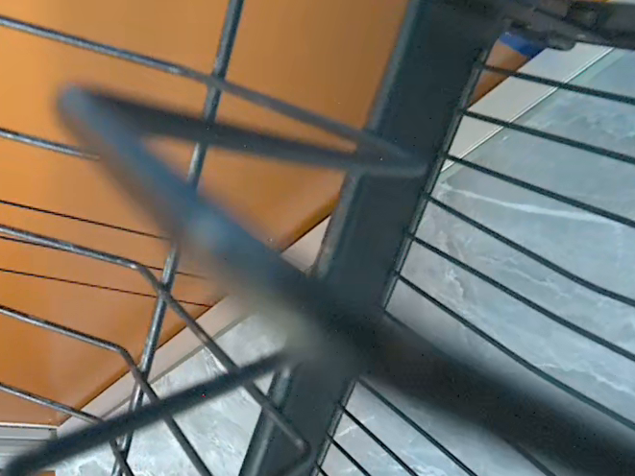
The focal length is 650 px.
Input: From the camera, how far is the surface at (628, 336) (meters)? Digits only.
Output: 0.293
Input: From the camera, how far is the surface at (464, 273) (meters)? Digits only.
Output: 0.350
Input: From the camera, how far is the surface at (478, 218) (meters)? Digits only.
Output: 0.352
Input: From the camera, how far is the surface at (530, 88) (meters)? Digits only.
Output: 0.350
Input: In three-dimensional space, how far apart are the surface at (464, 273) and the surface at (478, 218) (meters)? Digits only.
Output: 0.026
Input: distance the surface at (530, 88) and the surface at (628, 336)
(in meters) Digits only.
Output: 0.118
